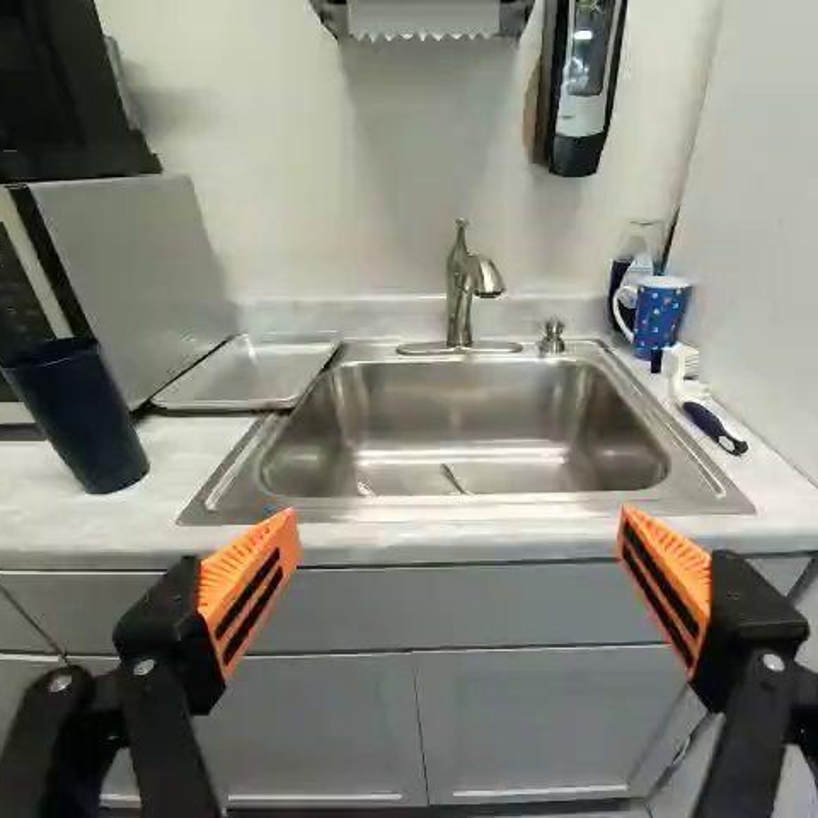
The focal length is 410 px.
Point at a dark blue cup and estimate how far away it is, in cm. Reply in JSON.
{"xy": [79, 420], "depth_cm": 43.4}
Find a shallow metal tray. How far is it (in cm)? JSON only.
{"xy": [246, 374], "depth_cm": 76.1}
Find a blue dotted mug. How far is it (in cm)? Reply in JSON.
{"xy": [662, 312], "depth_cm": 73.8}
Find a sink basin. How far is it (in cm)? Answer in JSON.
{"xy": [457, 426], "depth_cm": 87.8}
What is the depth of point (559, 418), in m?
0.855
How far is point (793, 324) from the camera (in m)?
0.508
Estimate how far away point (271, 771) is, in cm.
69.0
